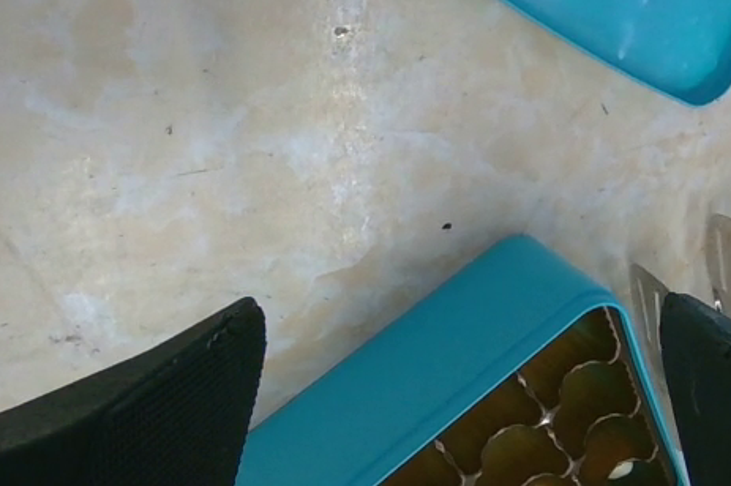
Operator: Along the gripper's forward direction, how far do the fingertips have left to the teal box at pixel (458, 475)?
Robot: About 0.7 in.
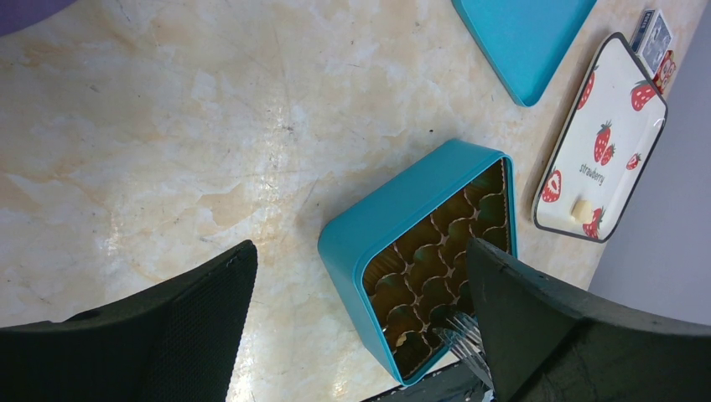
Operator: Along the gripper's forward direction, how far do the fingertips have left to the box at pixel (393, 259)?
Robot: About 3.0 in.
